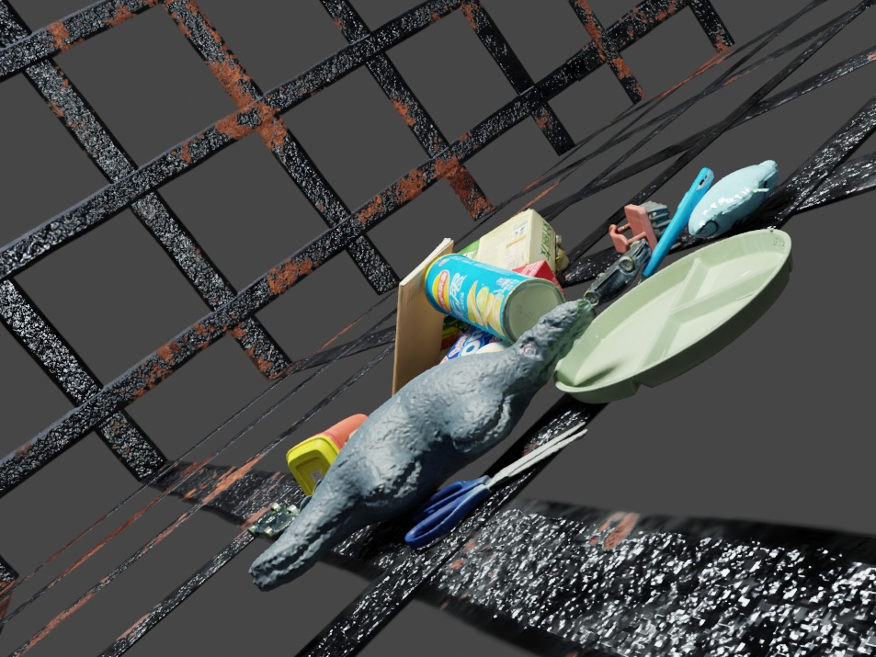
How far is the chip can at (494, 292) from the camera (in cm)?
87.9
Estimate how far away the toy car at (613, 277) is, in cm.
93.9
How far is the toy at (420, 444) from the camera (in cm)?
73.5
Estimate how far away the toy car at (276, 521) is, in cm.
92.6
